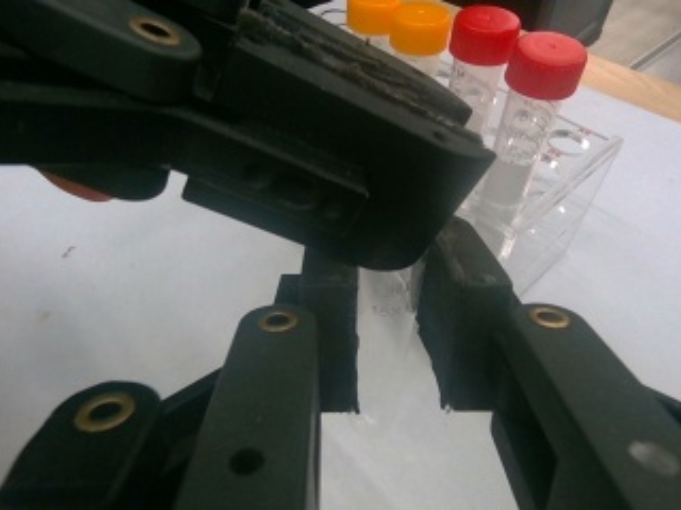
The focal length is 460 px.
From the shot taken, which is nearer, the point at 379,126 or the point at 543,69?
the point at 379,126

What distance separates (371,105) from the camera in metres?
0.071

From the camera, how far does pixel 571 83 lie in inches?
5.00

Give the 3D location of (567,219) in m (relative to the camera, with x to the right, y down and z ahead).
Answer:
(0.115, -0.018, 0.231)

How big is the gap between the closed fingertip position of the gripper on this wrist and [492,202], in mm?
76

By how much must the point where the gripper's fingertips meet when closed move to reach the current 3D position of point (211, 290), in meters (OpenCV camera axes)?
(-0.076, 0.011, 0.121)

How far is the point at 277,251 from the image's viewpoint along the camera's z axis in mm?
249

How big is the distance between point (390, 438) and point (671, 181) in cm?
24.4

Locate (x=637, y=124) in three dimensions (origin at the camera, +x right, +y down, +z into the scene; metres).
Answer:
(0.213, -0.094, 0.324)

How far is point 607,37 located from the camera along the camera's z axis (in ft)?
6.407

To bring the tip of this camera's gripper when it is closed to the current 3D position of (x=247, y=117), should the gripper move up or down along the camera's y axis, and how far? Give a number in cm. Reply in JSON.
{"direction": "up", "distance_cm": 2.7}

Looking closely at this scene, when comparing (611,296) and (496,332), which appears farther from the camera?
(611,296)

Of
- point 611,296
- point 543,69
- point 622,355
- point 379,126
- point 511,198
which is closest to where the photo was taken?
point 379,126

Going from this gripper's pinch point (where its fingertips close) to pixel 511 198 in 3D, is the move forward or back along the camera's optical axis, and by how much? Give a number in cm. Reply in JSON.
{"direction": "forward", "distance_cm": 5.3}

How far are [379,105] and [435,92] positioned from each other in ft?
0.086

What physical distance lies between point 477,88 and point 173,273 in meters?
0.171

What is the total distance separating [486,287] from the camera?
0.074 m

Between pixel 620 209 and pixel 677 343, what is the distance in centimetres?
9.0

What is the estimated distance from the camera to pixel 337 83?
7.1 centimetres

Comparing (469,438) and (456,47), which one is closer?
(456,47)

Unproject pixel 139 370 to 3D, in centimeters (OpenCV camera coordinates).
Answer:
(-8.8, 5.1, 20.4)

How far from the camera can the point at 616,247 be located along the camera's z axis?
248 millimetres

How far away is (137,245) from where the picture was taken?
0.252 m

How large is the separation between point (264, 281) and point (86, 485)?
0.619 ft

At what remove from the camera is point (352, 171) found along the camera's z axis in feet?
0.235

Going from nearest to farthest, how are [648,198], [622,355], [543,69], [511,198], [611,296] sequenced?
[543,69], [511,198], [622,355], [611,296], [648,198]
